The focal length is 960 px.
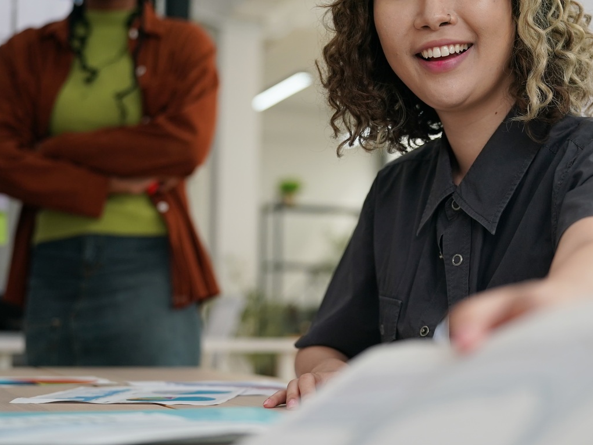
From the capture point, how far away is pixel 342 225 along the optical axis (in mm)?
13746

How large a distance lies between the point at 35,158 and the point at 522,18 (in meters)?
1.09

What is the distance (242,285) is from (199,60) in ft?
16.9

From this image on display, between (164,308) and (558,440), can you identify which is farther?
(164,308)

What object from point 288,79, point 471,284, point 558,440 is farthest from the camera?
point 288,79

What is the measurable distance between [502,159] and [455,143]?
132mm

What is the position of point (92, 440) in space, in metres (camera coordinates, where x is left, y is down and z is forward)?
(0.12, 0.13, 0.59)

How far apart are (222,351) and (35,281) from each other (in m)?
2.80

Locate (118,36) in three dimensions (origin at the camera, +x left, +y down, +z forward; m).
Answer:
(0.38, -0.40, 2.13)

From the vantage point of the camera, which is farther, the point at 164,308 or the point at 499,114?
the point at 164,308

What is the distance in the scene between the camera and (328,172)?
542 inches

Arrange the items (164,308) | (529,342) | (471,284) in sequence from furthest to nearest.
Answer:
(164,308) → (471,284) → (529,342)

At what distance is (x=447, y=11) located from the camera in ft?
4.04

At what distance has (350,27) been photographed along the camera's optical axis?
148cm

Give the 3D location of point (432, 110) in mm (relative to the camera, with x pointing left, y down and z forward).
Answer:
(-213, -174, 1497)

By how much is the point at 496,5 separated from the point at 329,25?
451mm

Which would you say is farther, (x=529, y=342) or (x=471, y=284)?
(x=471, y=284)

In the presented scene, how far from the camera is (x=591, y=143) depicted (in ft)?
3.56

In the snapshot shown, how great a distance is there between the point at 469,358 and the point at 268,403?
0.53 m

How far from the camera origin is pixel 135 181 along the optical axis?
77.2 inches

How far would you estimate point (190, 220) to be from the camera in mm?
1972

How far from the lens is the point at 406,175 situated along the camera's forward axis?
4.49 ft

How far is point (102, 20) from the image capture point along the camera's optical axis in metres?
2.15
